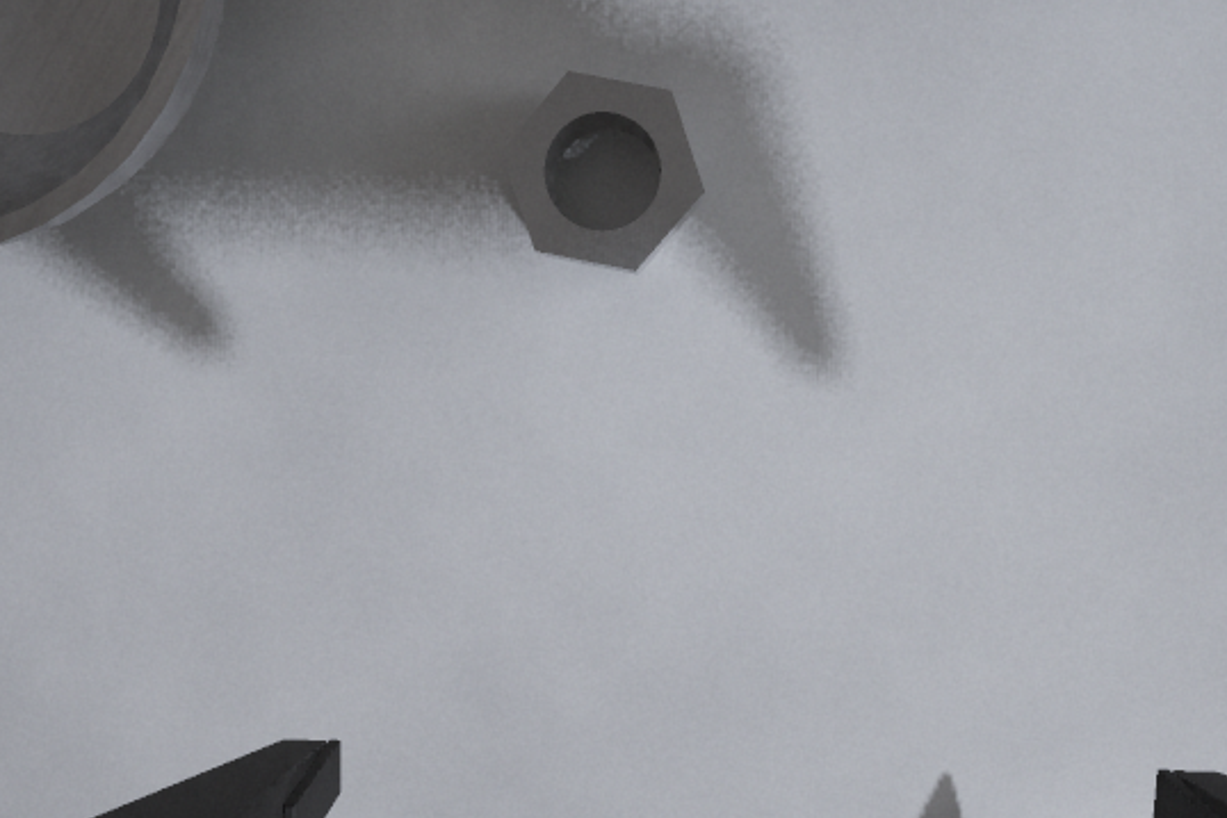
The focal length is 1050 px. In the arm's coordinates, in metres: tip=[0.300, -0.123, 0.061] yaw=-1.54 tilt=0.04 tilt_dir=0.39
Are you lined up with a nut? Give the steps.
Nut: at (578, 119)
Spot straight below the gripper: (719, 628)
Gap right in the picture ≈ -0.023 m
Gap up in the picture ≈ 0.078 m
Picture right, in the arm's axes = (cos(yaw), sin(yaw)) = (cos(-1.54), sin(-1.54)) = (0.031, -1.000)
Picture up, in the arm's axes = (-sin(yaw), cos(yaw)) = (1.000, 0.031)
Move = gap right × picture right + gap up × picture up = -0.023 × (0.031, -1.000) + 0.078 × (1.000, 0.031) = (0.077, 0.025) m
New position = tip + move = (0.300, -0.123) + (0.077, 0.025) = (0.377, -0.098) m
Length of the move = √(0.077² + 0.025²) = 0.081 m
Lined up (within 0.02 m)? 0.081 ≥ 0.02, so no
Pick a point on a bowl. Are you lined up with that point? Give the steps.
Bowl: at (39, 44)
Spot straight below the gripper: (719, 628)
Gap right in the picture ≈ -0.106 m
Gap up in the picture ≈ 0.089 m
Picture right, in the arm's axes = (cos(yaw), sin(yaw)) = (cos(-1.54), sin(-1.54)) = (0.031, -1.000)
Picture up, in the arm's axes = (-sin(yaw), cos(yaw)) = (1.000, 0.031)
Move = gap right × picture right + gap up × picture up = -0.106 × (0.031, -1.000) + 0.089 × (1.000, 0.031) = (0.086, 0.109) m
New position = tip + move = (0.300, -0.123) + (0.086, 0.109) = (0.386, -0.014) m
Length of the move = √(0.086² + 0.109²) = 0.139 m
Lined up (within 0.02 m)? 0.139 ≥ 0.02, so no
